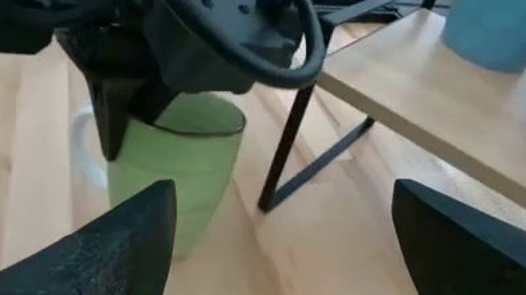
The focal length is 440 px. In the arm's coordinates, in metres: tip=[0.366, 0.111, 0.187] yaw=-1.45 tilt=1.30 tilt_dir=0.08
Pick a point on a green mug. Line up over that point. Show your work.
Green mug: pixel (181, 149)
Where the gripper would land: below the image
Error right in the image ≈ -0.036 m
Error up in the image ≈ 0.118 m
Image right, in the arm's axes = (cos(yaw), sin(yaw)) = (cos(-1.45), sin(-1.45)) = (0.121, -0.993)
Image up, in the arm's axes = (-sin(yaw), cos(yaw)) = (0.993, 0.121)
Move = error right · image right + error up · image up = -0.036 · (0.121, -0.993) + 0.118 · (0.993, 0.121) = (0.113, 0.050) m
Target = tip + move = (0.366, 0.111) + (0.113, 0.050) = (0.479, 0.161) m
Length of the move = √(0.113² + 0.050²) = 0.124 m
Lined up to begin with (within 0.02 m)? 0.124 ≥ 0.02, so no
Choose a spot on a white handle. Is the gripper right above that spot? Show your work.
White handle: pixel (95, 172)
Where the gripper would land: below the image
Error right in the image ≈ -0.113 m
Error up in the image ≈ 0.197 m
Image right, in the arm's axes = (cos(yaw), sin(yaw)) = (cos(-1.45), sin(-1.45)) = (0.121, -0.993)
Image up, in the arm's axes = (-sin(yaw), cos(yaw)) = (0.993, 0.121)
Move = error right · image right + error up · image up = -0.113 · (0.121, -0.993) + 0.197 · (0.993, 0.121) = (0.182, 0.136) m
Target = tip + move = (0.366, 0.111) + (0.182, 0.136) = (0.548, 0.247) m
Length of the move = √(0.182² + 0.136²) = 0.227 m
Lined up (within 0.02 m)? 0.227 ≥ 0.02, so no
